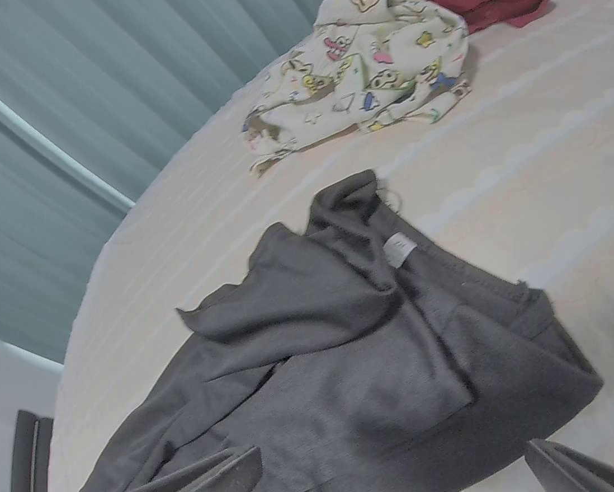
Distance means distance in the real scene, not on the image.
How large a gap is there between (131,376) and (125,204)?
4.802 feet

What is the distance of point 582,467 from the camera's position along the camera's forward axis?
38 millimetres

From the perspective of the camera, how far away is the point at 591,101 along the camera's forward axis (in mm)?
151

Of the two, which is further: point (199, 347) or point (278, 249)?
point (199, 347)

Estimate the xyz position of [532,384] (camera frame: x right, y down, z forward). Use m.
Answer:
(0.091, 0.055, 0.086)

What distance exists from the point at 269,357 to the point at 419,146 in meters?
0.21

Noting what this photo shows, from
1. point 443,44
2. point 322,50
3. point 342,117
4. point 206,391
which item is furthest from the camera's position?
point 322,50

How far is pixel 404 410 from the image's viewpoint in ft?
0.38

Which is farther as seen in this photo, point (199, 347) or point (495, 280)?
point (199, 347)

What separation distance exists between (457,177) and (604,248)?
0.366ft

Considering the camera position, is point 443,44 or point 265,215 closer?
point 443,44

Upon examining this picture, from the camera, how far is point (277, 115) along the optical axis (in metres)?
0.37

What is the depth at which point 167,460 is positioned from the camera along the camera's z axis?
0.22m

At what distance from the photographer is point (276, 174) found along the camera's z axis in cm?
37.8

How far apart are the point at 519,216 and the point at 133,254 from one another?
83.1 centimetres

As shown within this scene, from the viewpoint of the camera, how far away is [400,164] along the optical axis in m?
0.24

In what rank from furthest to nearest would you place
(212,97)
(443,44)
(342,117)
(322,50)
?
1. (212,97)
2. (322,50)
3. (342,117)
4. (443,44)

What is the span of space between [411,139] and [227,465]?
0.27m

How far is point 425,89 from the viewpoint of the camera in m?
0.24

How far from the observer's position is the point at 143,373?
354 millimetres

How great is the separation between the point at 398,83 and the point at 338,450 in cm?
31.1

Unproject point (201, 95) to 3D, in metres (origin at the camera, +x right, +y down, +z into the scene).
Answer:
(-0.533, -0.726, 1.381)

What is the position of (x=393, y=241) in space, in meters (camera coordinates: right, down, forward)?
(0.058, -0.004, 0.191)
